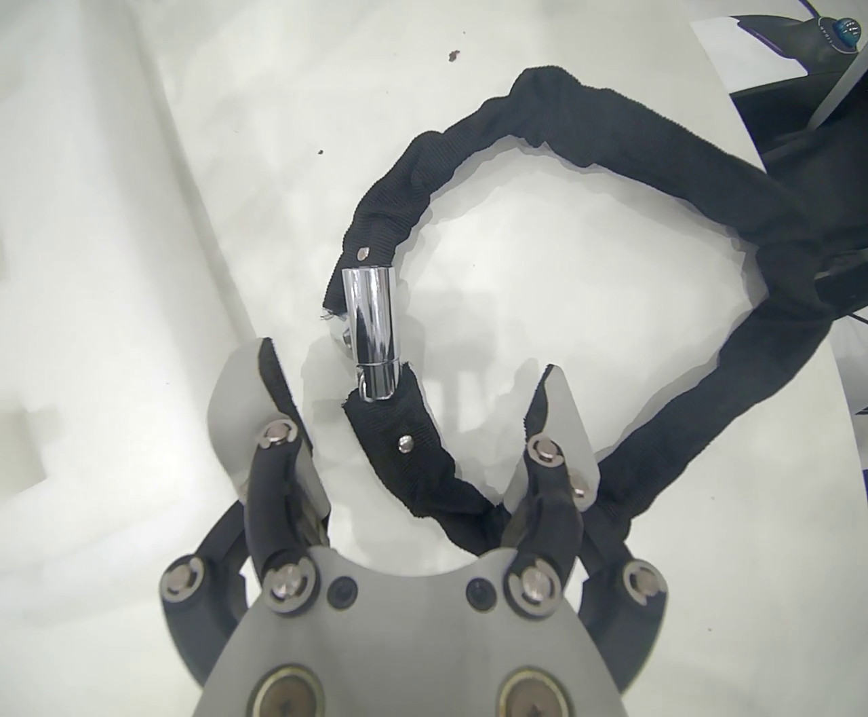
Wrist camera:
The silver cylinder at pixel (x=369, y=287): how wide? about 17 mm
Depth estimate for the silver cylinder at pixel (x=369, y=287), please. about 112 mm
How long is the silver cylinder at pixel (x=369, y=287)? about 48 mm
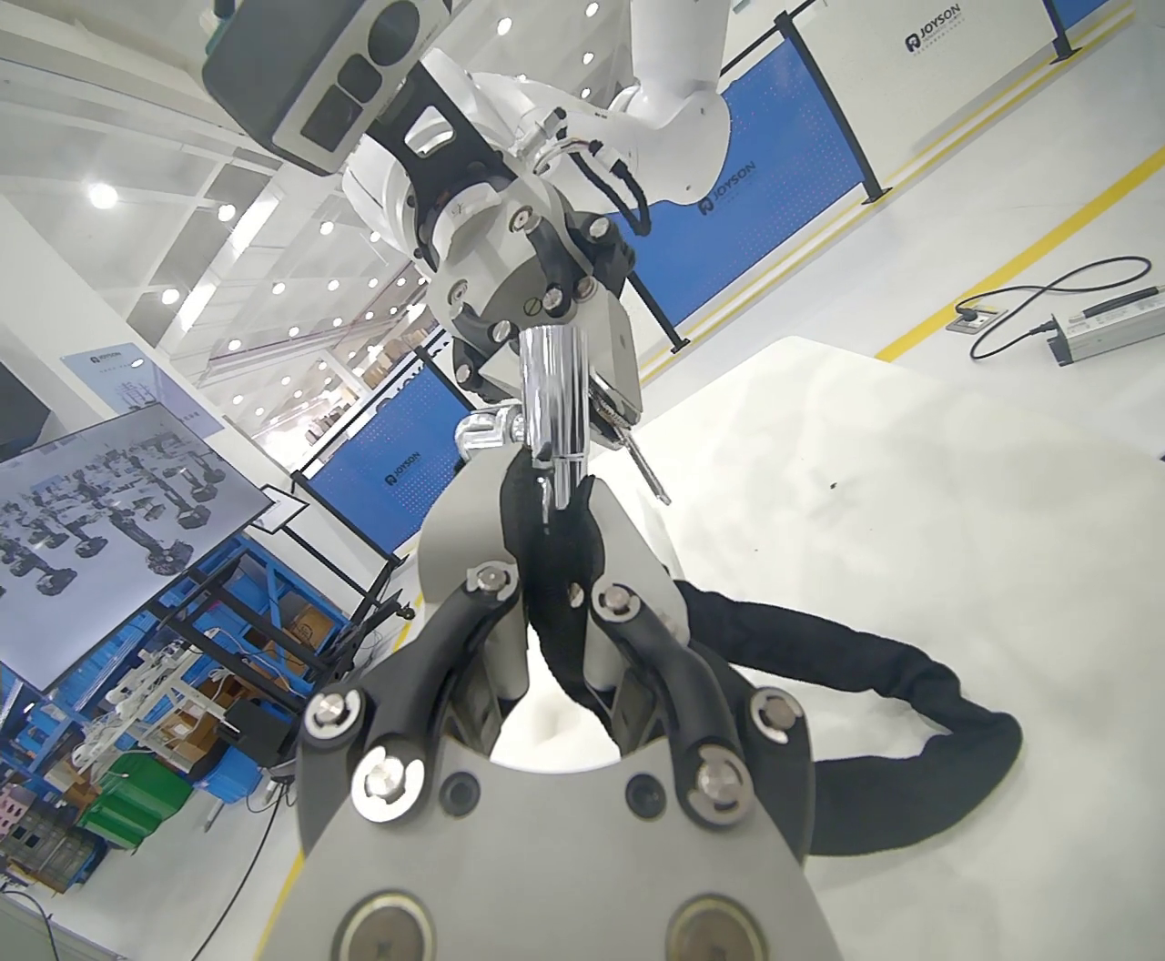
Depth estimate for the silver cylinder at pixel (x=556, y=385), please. about 113 mm
